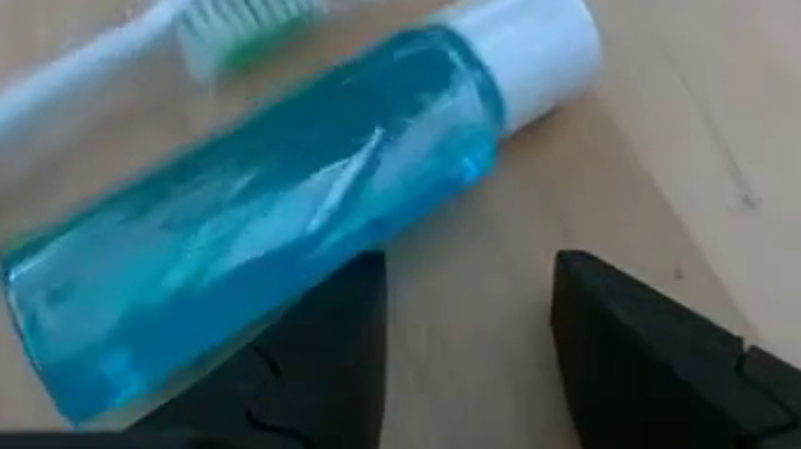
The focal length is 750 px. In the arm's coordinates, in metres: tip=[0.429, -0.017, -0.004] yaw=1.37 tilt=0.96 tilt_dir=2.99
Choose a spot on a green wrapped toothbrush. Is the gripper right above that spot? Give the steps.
Green wrapped toothbrush: pixel (1, 135)
Spot straight below the gripper: (471, 289)
Offset right in the image ≈ -0.078 m
Offset up in the image ≈ 0.027 m
Image right, in the arm's axes = (cos(yaw), sin(yaw)) = (cos(1.37), sin(1.37)) = (0.199, 0.980)
Image up, in the arm's axes = (-sin(yaw), cos(yaw)) = (-0.980, 0.199)
Move = offset right × image right + offset up × image up = -0.078 × (0.199, 0.980) + 0.027 × (-0.980, 0.199) = (-0.042, -0.071) m
Target = tip + move = (0.429, -0.017) + (-0.042, -0.071) = (0.387, -0.088) m
Length of the move = √((-0.042)² + (-0.071)²) = 0.082 m
Lined up (within 0.02 m)? 0.082 ≥ 0.02, so no
